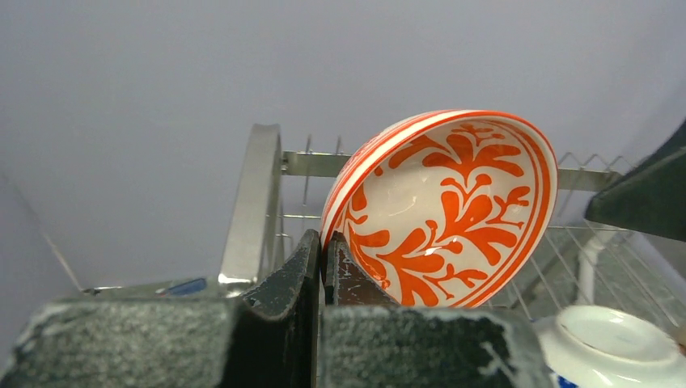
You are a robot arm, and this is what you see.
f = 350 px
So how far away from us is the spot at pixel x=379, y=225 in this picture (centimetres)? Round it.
Around 19 centimetres.
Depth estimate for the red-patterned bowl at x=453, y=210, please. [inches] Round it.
Around 8 inches.
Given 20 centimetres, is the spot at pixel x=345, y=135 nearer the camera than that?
No.
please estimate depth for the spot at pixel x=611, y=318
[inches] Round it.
Depth: 7 inches.
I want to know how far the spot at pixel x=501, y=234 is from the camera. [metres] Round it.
Roughly 0.18 metres.
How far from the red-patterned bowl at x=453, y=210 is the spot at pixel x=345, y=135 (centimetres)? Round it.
It comes to 36 centimetres.
